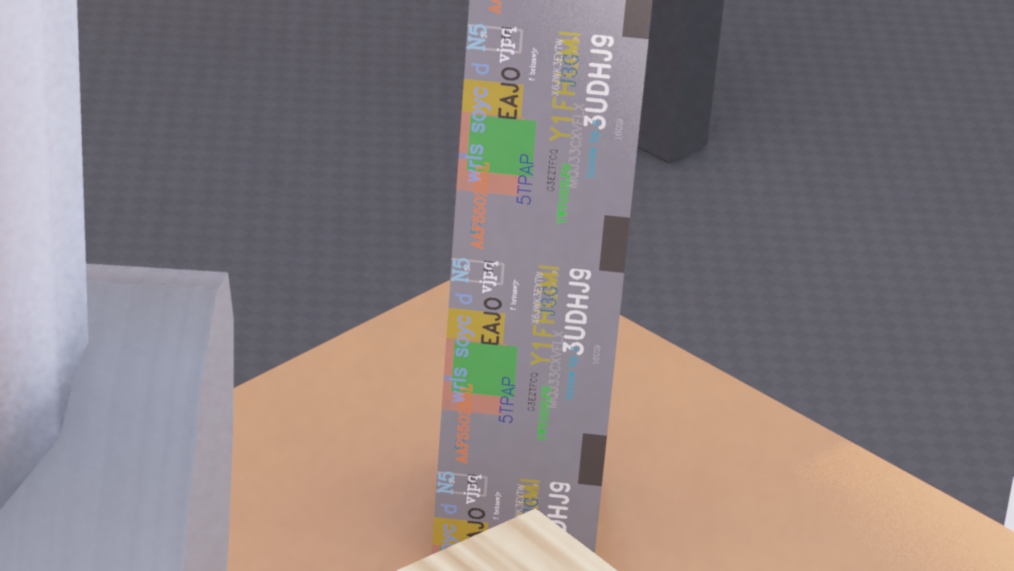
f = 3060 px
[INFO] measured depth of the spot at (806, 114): 247.8cm
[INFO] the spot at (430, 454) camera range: 78.8cm
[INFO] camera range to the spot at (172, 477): 42.0cm
